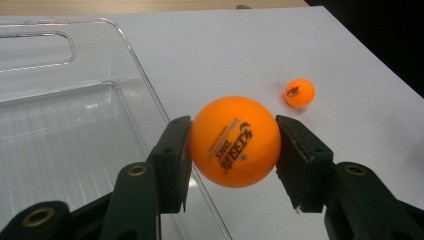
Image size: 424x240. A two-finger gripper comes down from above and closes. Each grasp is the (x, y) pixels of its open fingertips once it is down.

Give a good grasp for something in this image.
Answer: [[280, 78], [306, 122]]

